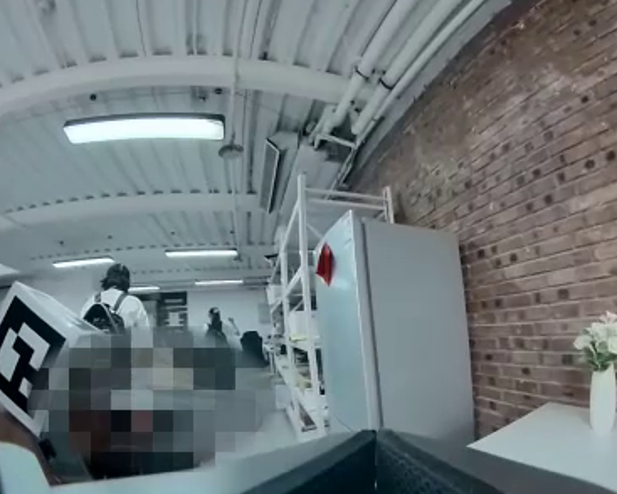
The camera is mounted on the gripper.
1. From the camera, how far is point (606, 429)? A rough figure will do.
246 millimeters
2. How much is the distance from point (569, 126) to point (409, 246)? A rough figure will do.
766 millimeters
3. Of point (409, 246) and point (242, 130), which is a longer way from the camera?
point (242, 130)
